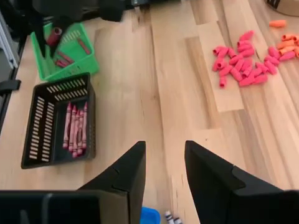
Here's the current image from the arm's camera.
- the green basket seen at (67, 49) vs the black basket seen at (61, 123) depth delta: 10cm
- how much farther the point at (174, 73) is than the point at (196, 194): 30cm
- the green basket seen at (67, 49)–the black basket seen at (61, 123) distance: 20cm
